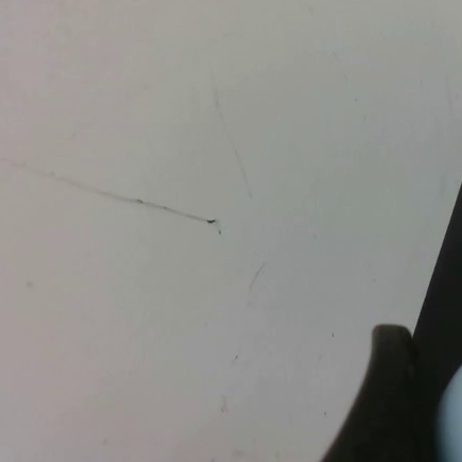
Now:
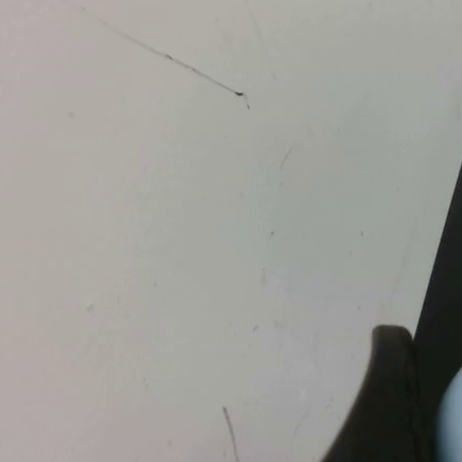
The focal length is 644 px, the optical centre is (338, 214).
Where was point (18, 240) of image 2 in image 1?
out of view
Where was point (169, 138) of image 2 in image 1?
[133, 284]
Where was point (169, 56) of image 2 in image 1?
[139, 200]
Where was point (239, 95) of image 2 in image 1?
[211, 222]
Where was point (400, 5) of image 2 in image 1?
[388, 93]
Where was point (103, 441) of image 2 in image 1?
out of view
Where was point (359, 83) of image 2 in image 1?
[340, 181]
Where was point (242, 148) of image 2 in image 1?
[211, 276]
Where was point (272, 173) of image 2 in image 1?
[241, 294]
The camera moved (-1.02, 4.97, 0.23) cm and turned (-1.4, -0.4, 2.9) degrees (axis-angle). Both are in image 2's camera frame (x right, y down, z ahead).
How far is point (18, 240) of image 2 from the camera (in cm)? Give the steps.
In image 1: out of view, so can't triangulate
Depth by eye ~ 17.3 cm
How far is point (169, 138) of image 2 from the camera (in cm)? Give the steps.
In image 1: (133, 284)
Lens distortion: small
Corrected for the turn = (133, 284) rotated by (1.4, 0.4, -2.9) degrees = (142, 278)
Parallax in y = 278 - 138 = 140 px
Pixels from centre = 278 - 214 = 64 px
Depth = (focal length * move down - pixels from centre * move ahead) / parallax = (644 * 4.97 - 64 * 0.23) / 140 = (3200.68 - 14.72) / 140 = 3185.96 / 140 = 22.8 cm
